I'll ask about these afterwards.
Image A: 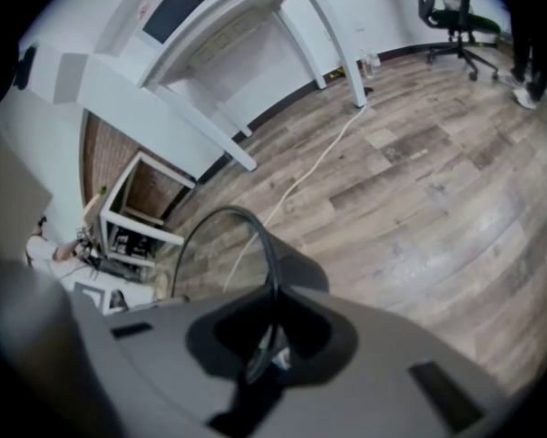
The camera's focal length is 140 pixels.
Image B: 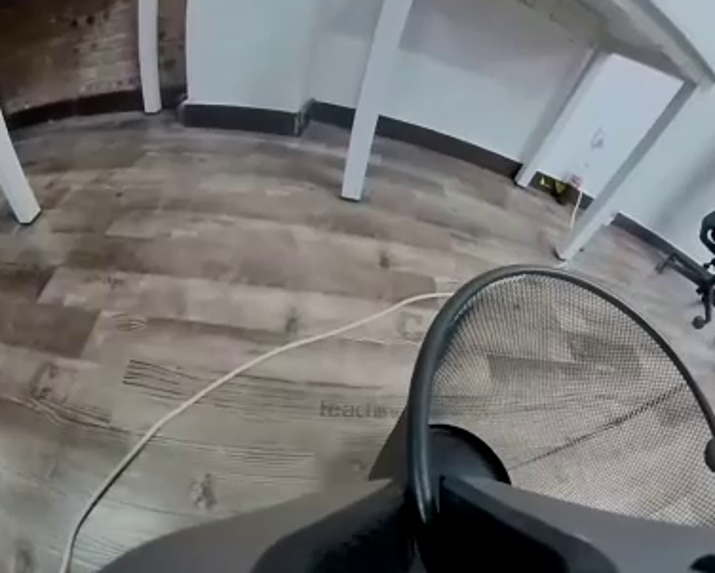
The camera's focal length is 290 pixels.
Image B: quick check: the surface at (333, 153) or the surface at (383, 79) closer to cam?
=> the surface at (383, 79)
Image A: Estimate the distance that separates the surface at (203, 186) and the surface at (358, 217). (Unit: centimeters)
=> 138.4 centimeters
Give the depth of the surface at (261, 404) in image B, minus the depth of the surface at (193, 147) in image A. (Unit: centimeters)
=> -54.5 centimeters
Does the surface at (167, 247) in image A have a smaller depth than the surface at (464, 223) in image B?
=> no
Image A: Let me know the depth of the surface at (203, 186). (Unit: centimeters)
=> 129.5 centimeters
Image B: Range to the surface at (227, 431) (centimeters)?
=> 38.2 centimeters
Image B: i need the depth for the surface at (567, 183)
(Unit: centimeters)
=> 117.3 centimeters
